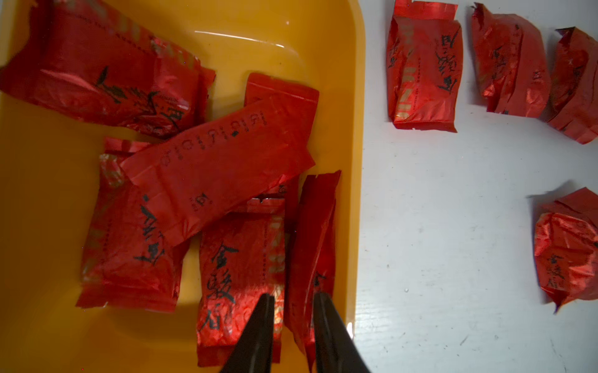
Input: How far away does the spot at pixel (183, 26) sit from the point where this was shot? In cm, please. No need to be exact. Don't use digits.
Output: fifteen centimetres
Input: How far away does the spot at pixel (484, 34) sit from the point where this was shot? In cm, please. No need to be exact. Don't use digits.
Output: eighteen centimetres
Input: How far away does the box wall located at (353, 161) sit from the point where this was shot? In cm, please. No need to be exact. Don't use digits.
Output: ten centimetres
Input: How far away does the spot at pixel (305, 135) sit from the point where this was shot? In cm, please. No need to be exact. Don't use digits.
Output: fifteen centimetres
